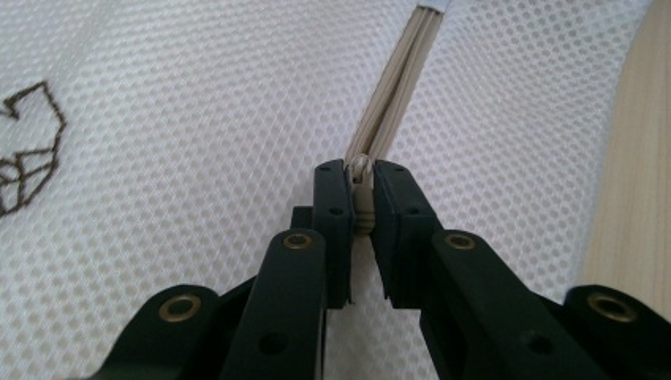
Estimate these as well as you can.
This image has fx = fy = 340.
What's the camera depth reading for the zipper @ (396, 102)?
5.0 inches
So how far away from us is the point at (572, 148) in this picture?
5.1 inches
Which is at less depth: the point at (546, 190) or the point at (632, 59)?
the point at (546, 190)
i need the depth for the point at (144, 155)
4.6 inches
